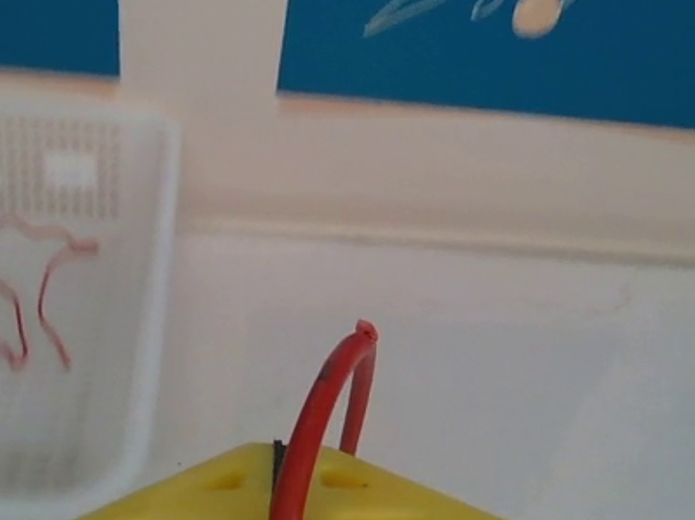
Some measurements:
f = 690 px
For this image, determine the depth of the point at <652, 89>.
58 cm
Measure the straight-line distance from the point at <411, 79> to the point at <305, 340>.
22 cm
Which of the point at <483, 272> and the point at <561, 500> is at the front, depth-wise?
The point at <561, 500>
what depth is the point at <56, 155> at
53 cm
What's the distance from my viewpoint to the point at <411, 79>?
55 cm
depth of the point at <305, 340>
52 cm
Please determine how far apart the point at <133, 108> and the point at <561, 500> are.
42 cm
